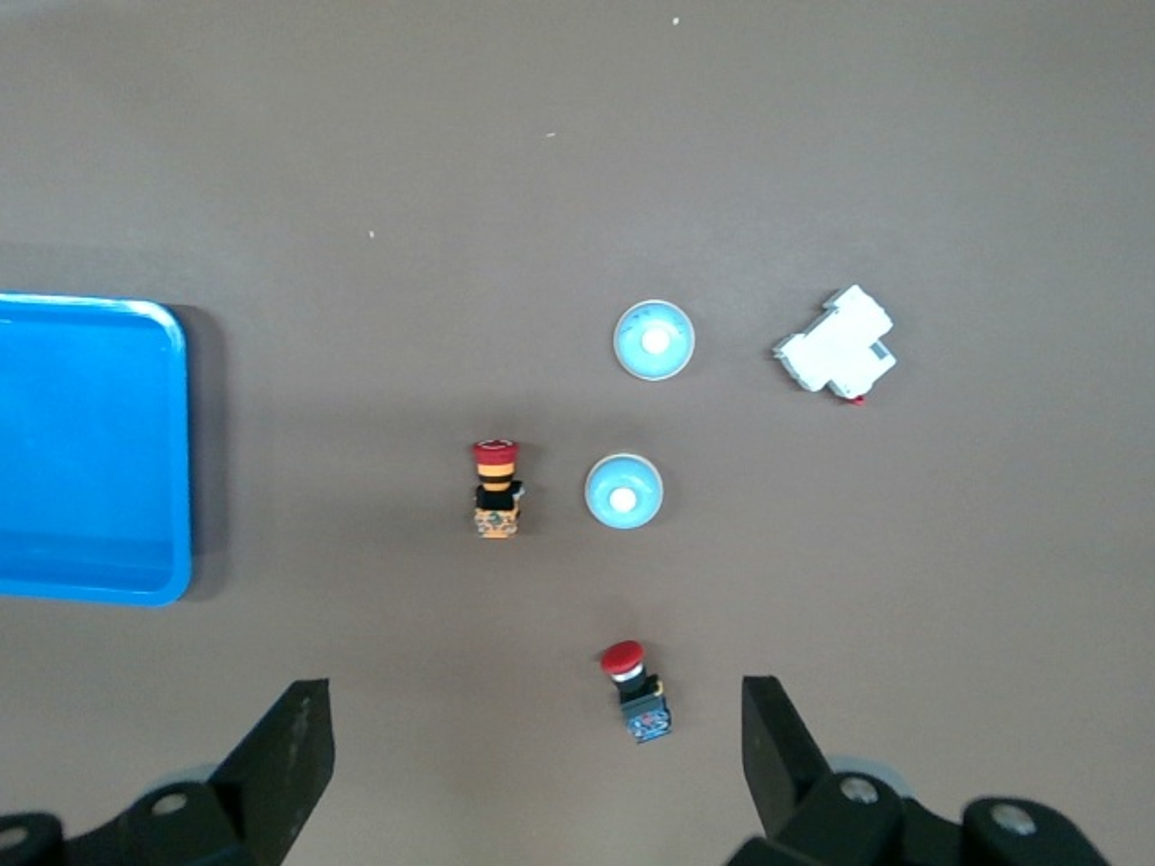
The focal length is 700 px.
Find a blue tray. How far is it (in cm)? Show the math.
Pixel: (94, 368)
Edge pixels: (95, 298), (95, 599)
Span in pixels = 599 - 298 = 301 px
True span ≈ 26.1 cm
Depth = focal length * true span / span in pixels = 700 * 26.1 / 301 = 60.7 cm
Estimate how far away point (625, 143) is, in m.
0.55
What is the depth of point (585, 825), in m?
0.63
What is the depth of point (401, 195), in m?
0.57
